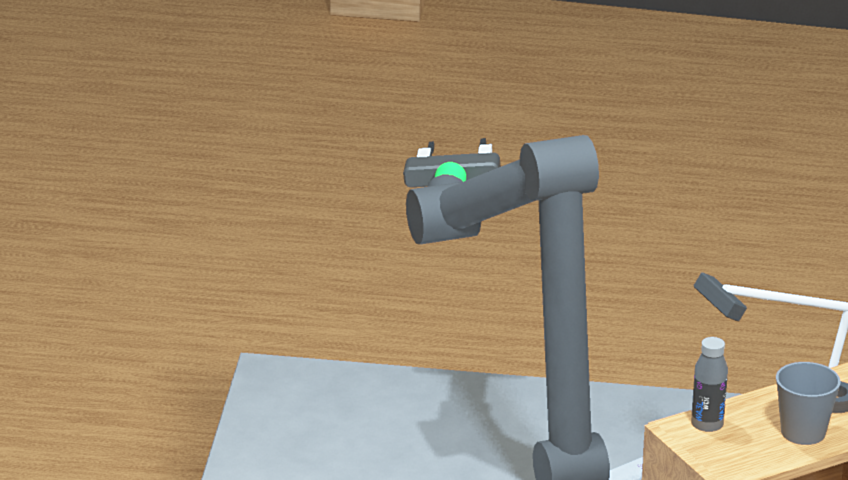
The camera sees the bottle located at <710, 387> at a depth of 478 centimeters.
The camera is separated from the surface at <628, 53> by 794 centimeters.
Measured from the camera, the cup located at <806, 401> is 475 centimeters away.
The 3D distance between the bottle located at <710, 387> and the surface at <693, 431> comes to 7 centimeters.
